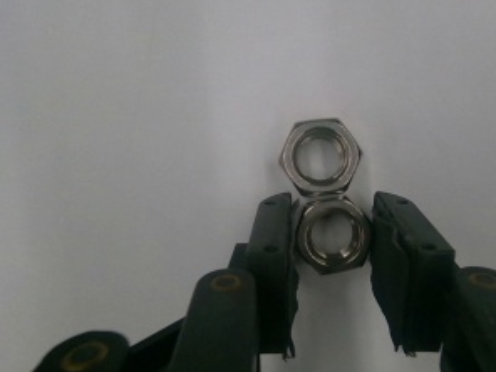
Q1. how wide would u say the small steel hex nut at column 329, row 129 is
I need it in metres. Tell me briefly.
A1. The breadth of the small steel hex nut at column 329, row 129 is about 0.019 metres.

